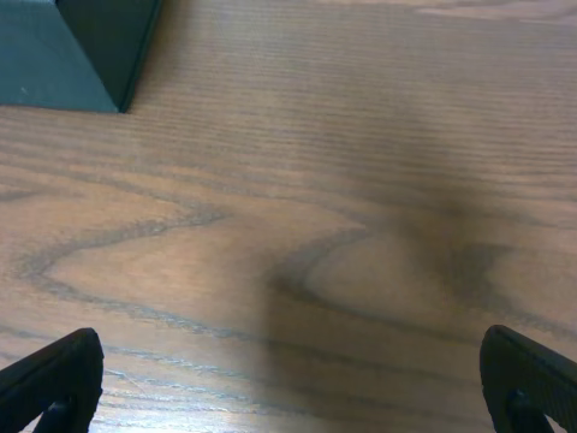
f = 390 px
Could you estimate how far the spot at (142, 284) is from the camera? A rough figure will do. -> 21cm.
Could you estimate how far the spot at (4, 55) is from the camera? A rough figure will do. -> 20cm.
Could you estimate how far the spot at (232, 188) is from the camera? A rough figure will do. -> 23cm.
Could you estimate how far the spot at (393, 161) is from the camera? A rough figure will do. -> 24cm.
Could you estimate how far the spot at (387, 236) is from the camera? A rough figure will do. -> 22cm.
Could you estimate how far the spot at (251, 123) is from the camera? A rough figure will do. -> 25cm.
camera to the spot at (216, 79) distance pls
A rough figure will do. -> 26cm.
